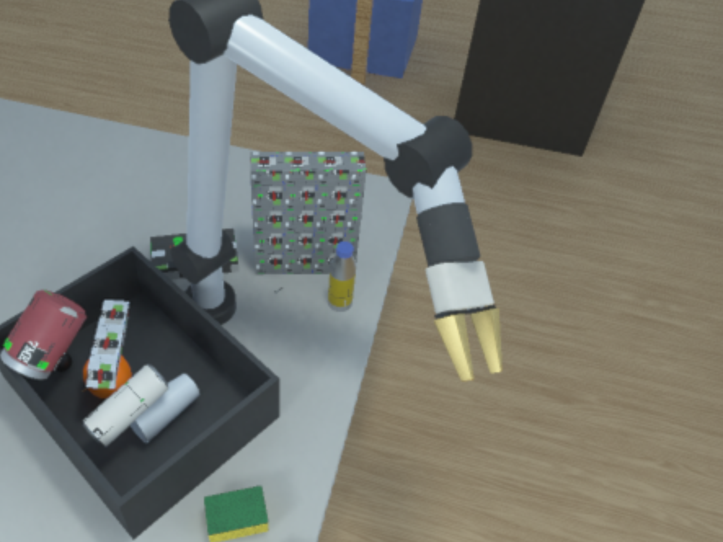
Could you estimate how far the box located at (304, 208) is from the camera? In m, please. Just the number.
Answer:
1.25
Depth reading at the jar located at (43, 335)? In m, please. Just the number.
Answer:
1.03
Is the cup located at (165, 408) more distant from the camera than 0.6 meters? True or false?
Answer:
true
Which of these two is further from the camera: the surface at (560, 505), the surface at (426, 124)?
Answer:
surface at (560, 505)
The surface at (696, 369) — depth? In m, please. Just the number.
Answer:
2.14
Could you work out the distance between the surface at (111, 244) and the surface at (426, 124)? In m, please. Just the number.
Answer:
0.82
